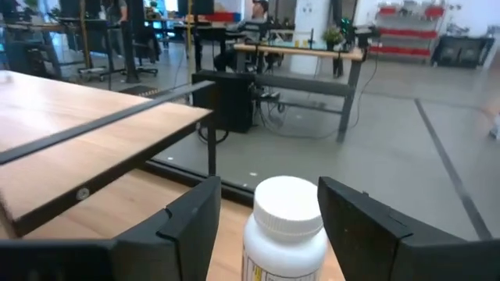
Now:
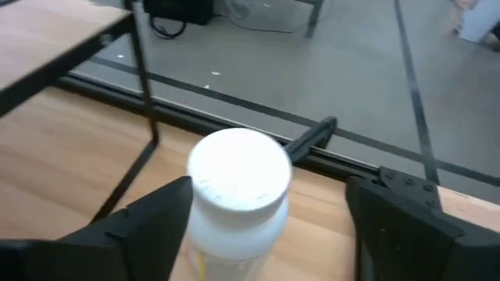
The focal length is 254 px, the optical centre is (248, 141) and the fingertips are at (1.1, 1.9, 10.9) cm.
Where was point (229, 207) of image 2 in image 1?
[281, 217]
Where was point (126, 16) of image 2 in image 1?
[210, 112]
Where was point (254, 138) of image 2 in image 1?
[297, 183]
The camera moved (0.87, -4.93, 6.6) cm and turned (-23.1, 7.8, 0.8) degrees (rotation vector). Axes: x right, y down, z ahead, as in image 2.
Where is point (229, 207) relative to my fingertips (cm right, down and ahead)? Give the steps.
Same point in image 1: (281, 217)
Lens distortion: small
Corrected for the turn = (281, 217) rotated by (23.1, -7.8, -0.8) degrees = (246, 112)
Disparity in y = 112 − 207 = -95 px
Pixels from centre = 112 − 141 = -29 px
Depth = (focal length × move down − pixels from centre × move ahead) / disparity = (254 × (-4.93) − (-29) × 6.6) / (-95) = (-1252.22 − (-191.4)) / (-95) = -1060.82 / (-95) = 11.2 cm
Right of the camera = (x − centre x) × depth / focal length = (229 − 248) × 11.2 / 254 = -0.8 cm
Down from the camera = (y − centre y) × depth / focal length = (207 − 141) × 11.2 / 254 = 2.9 cm
Offset = (right, down, depth) − fingertips = (-0.8, 2.9, 11.2) − (1.1, 1.9, 10.9) = (-1.9, 1.0, 0.3) cm
Between the fingers? maybe
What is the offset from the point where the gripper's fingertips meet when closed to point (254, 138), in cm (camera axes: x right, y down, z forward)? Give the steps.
Same point in image 1: (297, 183)
Lens distortion: small
Corrected for the turn = (297, 183) rotated by (23.1, -7.8, -0.8) degrees = (262, 79)
Disparity in y = 79 − 138 = -59 px
Pixels from centre = 79 − 141 = -62 px
Depth = (focal length × move down − pixels from centre × move ahead) / disparity = (254 × (-4.93) − (-62) × 6.6) / (-59) = (-1252.22 − (-409.2)) / (-59) = -843.02 / (-59) = 14.3 cm
Right of the camera = (x − centre x) × depth / focal length = (254 − 248) × 14.3 / 254 = 0.3 cm
Down from the camera = (y − centre y) × depth / focal length = (138 − 141) × 14.3 / 254 = -0.2 cm
Offset = (right, down, depth) − fingertips = (0.3, -0.2, 14.3) − (1.1, 1.9, 10.9) = (-0.8, -2.1, 3.4) cm
Between the fingers? no
